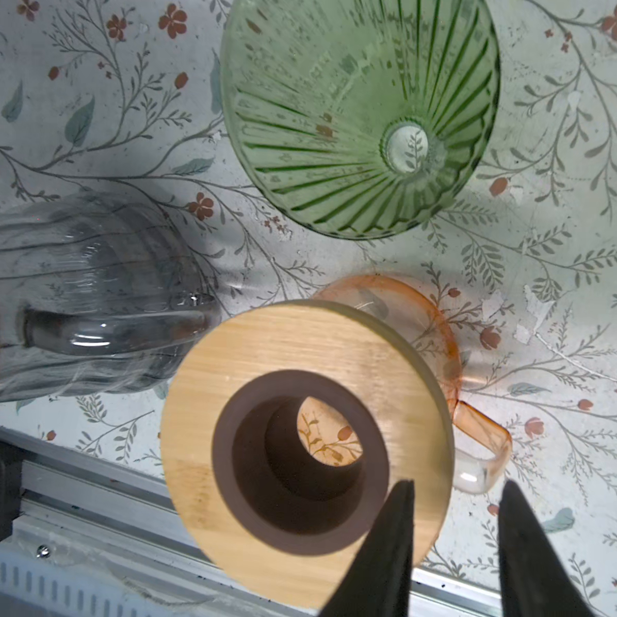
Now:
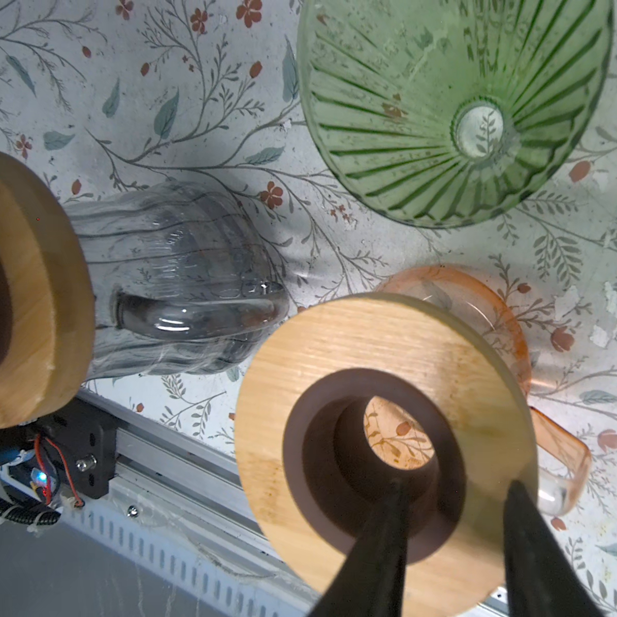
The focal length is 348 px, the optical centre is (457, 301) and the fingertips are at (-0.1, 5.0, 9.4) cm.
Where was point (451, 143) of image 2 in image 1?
[381, 159]
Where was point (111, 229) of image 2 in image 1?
[15, 243]
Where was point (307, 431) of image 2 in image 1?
[237, 434]
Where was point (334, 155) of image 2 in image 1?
[259, 171]
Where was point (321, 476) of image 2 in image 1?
[253, 479]
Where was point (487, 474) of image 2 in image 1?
[408, 458]
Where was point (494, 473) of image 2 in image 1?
[415, 457]
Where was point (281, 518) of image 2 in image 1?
[212, 522]
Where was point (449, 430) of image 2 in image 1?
[372, 421]
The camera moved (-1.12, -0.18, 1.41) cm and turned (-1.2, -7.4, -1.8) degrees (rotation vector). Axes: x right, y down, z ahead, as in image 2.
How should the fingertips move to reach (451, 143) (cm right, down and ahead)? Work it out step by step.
Same point in image 1: (381, 159)
Lens distortion: small
Corrected for the turn = (381, 159) rotated by (1.2, 7.4, 1.8) degrees = (431, 152)
Parallax in x = 431 - 451 = -20 px
Pixels from centre = 431 - 457 = -26 px
Depth = (focal length × move right - pixels from centre × move ahead) / parallax = (348 × (-1.12) - (-26) × 1.41) / (-20) = (-389.76 - (-36.66)) / (-20) = -353.1 / (-20) = 17.7 cm
Right of the camera ≈ -0.3 cm
Down from the camera ≈ -7.5 cm
Offset = (right, down, depth) - fingertips = (-0.3, -7.5, 17.7) - (-0.1, 5.0, 9.4) = (-0.2, -12.5, 8.3) cm
Between the fingers? no
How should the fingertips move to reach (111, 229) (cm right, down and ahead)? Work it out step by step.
Same point in image 1: (15, 243)
Lens distortion: small
Corrected for the turn = (15, 243) rotated by (1.2, 7.4, 1.8) degrees = (117, 232)
Parallax in x = 117 - 111 = 6 px, too small to triangulate
Depth ≈ 15.3 cm
Right of the camera ≈ -15.2 cm
Down from the camera ≈ -3.0 cm
Offset = (right, down, depth) - fingertips = (-15.2, -3.0, 15.3) - (-0.1, 5.0, 9.4) = (-15.1, -8.0, 5.9) cm
Between the fingers? no
